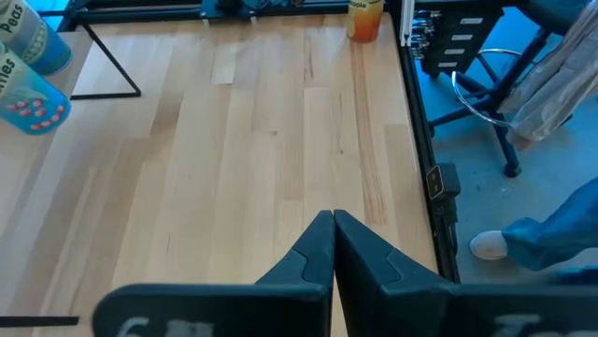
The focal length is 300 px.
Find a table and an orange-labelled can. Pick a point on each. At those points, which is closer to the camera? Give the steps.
Table: at (327, 178), depth ≈ 50.0 cm
Orange-labelled can: at (363, 19), depth ≈ 57.9 cm
Compare the depths: 50.0 < 57.9
Closer to the camera: table
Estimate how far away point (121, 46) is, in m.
0.659
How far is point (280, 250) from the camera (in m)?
0.453
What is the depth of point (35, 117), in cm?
37.9
